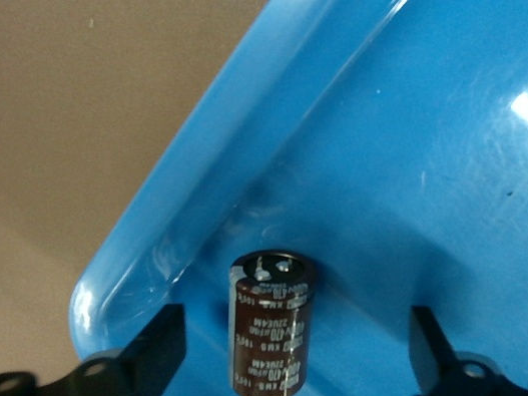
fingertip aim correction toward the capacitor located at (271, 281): left 1 cm, then up 3 cm
